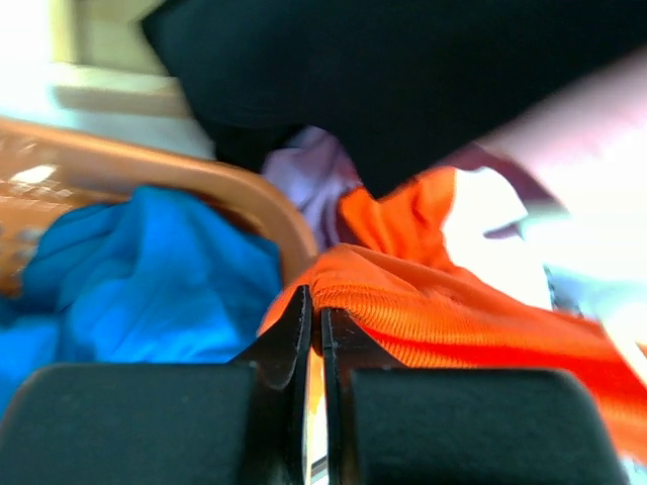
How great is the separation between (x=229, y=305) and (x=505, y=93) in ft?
0.592

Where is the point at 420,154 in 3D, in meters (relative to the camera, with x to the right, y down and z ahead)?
(0.037, -0.036, 0.152)

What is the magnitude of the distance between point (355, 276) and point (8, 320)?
23.2 centimetres

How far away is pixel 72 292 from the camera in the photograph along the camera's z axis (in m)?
0.246

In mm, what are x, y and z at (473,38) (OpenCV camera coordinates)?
(42, -58, 109)

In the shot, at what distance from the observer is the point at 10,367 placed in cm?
21.7

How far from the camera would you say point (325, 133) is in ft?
1.199

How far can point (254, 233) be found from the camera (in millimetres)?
277

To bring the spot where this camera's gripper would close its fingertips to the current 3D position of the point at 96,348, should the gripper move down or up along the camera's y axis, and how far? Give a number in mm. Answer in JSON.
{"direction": "down", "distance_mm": 30}

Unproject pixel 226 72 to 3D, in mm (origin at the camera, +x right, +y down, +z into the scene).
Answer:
(-40, -70, 158)

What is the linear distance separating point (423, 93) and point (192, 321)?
0.500ft

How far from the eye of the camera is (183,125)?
1.220 feet

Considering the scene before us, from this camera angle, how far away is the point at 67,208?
0.306 metres

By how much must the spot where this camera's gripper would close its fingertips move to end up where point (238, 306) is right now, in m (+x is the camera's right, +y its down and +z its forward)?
(-0.051, 0.018, 0.092)

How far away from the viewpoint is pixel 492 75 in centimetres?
11.4

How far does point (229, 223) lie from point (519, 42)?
213mm

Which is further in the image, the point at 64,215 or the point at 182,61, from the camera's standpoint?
the point at 64,215

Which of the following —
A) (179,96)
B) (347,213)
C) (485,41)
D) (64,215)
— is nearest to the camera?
(485,41)

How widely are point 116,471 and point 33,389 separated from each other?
0.42 inches

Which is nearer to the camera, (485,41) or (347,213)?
(485,41)

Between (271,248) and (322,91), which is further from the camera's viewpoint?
(271,248)

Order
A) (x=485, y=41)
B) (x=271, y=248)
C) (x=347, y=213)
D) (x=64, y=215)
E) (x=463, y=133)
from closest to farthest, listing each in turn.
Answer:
(x=485, y=41)
(x=463, y=133)
(x=271, y=248)
(x=64, y=215)
(x=347, y=213)

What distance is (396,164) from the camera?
16.2cm

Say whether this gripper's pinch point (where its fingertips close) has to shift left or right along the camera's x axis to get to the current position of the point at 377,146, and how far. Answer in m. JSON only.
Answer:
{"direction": "right", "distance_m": 0.023}

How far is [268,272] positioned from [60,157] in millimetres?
137

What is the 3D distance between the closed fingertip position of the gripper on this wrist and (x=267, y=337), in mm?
57

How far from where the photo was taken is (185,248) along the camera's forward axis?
23.3 cm
